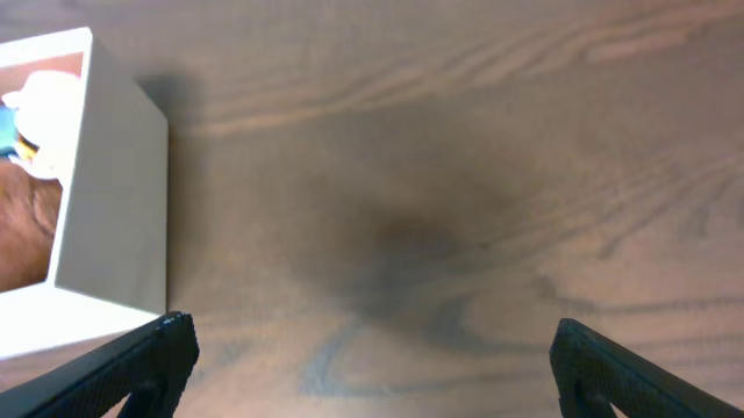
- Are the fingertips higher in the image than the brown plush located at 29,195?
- no
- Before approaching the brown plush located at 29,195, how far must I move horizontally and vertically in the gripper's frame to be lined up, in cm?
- 21.7 cm left, 2.1 cm down
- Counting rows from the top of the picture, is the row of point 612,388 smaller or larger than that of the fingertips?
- larger
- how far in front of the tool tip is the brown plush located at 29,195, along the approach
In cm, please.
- about 14.6 cm
